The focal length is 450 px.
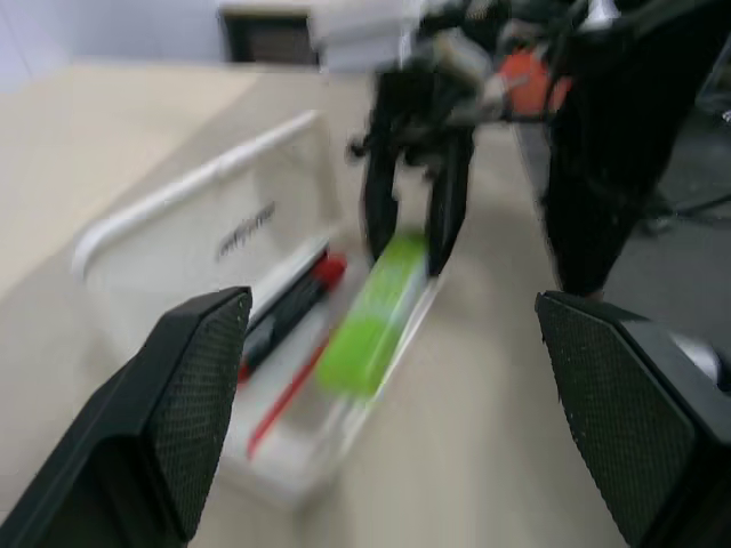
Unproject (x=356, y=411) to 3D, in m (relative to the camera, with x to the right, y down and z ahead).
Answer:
(-0.004, 0.070, 0.230)

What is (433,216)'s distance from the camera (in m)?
0.260

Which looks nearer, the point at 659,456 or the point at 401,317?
the point at 659,456

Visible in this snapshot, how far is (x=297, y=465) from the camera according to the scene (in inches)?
8.18

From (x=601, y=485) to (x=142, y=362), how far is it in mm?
77

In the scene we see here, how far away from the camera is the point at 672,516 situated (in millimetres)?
61

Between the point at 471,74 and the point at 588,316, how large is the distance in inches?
7.64

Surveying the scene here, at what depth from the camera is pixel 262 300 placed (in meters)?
0.276

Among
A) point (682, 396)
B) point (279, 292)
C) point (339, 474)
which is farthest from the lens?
point (279, 292)

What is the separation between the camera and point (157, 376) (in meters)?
0.063

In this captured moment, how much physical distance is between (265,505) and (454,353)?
13.0 centimetres

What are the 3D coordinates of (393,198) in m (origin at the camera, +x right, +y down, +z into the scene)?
(0.018, -0.049, 0.283)

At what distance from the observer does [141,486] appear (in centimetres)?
6.0

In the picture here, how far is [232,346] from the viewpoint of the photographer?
89mm

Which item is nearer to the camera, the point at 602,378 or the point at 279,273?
the point at 602,378

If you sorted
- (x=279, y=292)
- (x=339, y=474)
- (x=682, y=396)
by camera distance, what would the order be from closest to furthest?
(x=682, y=396)
(x=339, y=474)
(x=279, y=292)

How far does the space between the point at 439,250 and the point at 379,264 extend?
0.118ft

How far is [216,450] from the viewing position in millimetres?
78

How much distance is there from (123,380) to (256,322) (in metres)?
0.203

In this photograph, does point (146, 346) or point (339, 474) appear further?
point (339, 474)

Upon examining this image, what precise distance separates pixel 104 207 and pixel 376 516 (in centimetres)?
37.2

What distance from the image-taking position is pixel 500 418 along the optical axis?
0.233 m

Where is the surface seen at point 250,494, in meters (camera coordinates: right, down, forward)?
(-0.050, 0.098, 0.199)
